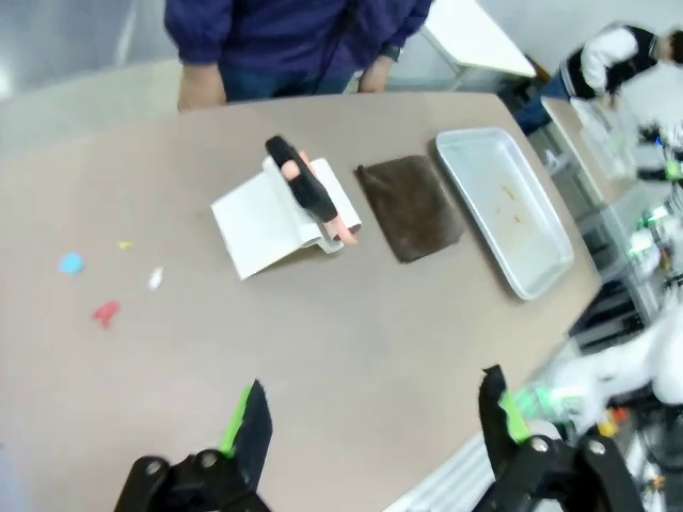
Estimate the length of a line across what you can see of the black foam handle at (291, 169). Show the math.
True span ~ 10.3 cm
Endpoints: (269, 139), (330, 220)
Span in pixels = sqrt((330 - 269)**2 + (220 - 139)**2) = 101 px
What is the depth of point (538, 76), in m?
2.741
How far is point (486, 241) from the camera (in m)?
0.677
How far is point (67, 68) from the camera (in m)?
1.209
